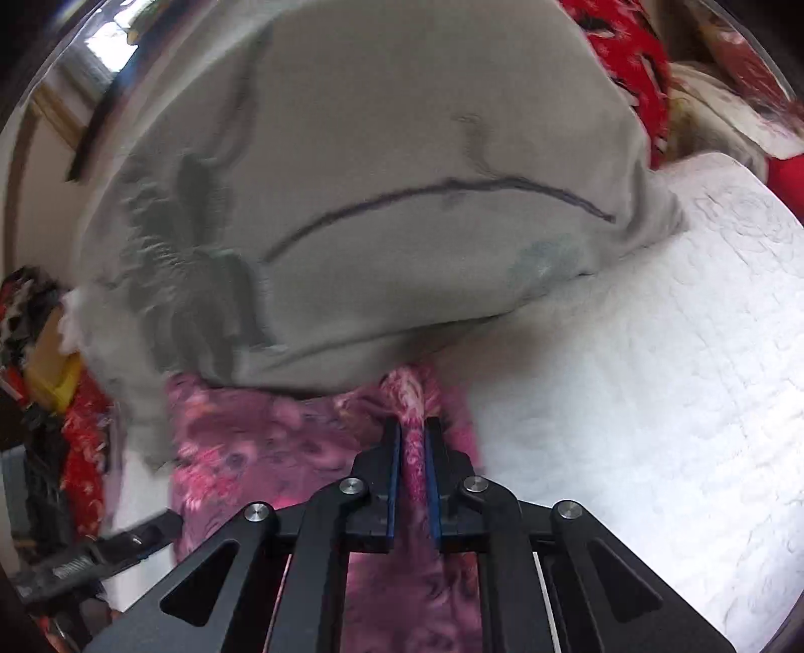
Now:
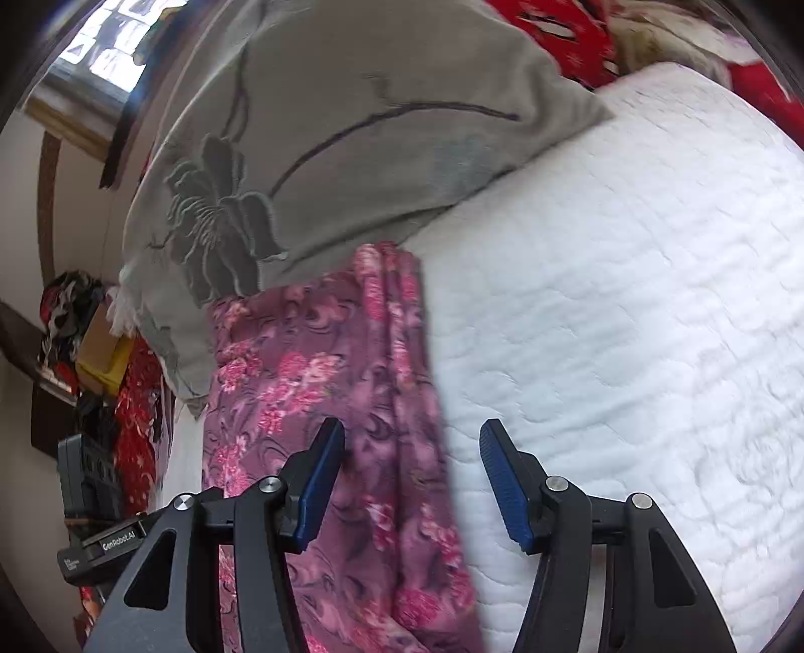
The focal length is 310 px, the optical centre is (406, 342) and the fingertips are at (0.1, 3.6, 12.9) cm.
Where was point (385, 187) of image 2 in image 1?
[442, 283]
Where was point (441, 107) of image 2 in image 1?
[543, 193]
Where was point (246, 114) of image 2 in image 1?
[247, 129]
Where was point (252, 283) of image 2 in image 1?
[228, 370]
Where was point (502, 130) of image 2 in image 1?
[594, 232]
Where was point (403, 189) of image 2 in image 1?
[466, 289]
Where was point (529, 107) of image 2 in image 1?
[627, 207]
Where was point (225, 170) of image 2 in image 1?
[205, 207]
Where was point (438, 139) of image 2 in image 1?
[528, 234]
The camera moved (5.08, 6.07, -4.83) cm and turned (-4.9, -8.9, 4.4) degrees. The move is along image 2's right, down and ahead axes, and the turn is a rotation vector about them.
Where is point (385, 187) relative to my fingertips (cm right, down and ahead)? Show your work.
Same point in image 1: (442, 283)
Lens distortion: small
With the camera's turn undone = (442, 283) rotated by (4.9, 8.9, -4.4) degrees = (487, 248)
Parallax in x = 487 - 385 = 102 px
Pixels from centre = 487 - 406 = 81 px
Depth = (focal length · move right - pixels from centre · move ahead) / parallax = (310 · 5.08 - 81 · (-4.83)) / 102 = (1574.8 - (-391.23)) / 102 = 1966.03 / 102 = 19.3 cm
Right of the camera ≈ -1.4 cm
Down from the camera ≈ -10.6 cm
Offset = (right, down, depth) - fingertips = (-1.4, -10.6, 19.3) - (0.1, 3.6, 12.9) = (-1.5, -14.2, 6.4) cm
Is that point where the fingertips would close? no
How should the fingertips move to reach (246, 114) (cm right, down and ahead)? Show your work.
Same point in image 1: (247, 129)
Lens distortion: too large to triangulate
Depth ≈ 15.3 cm
Right of the camera ≈ -11.4 cm
Down from the camera ≈ -16.2 cm
Offset = (right, down, depth) - fingertips = (-11.4, -16.2, 15.3) - (0.1, 3.6, 12.9) = (-11.5, -19.8, 2.4) cm
Is that point where the fingertips would close? no
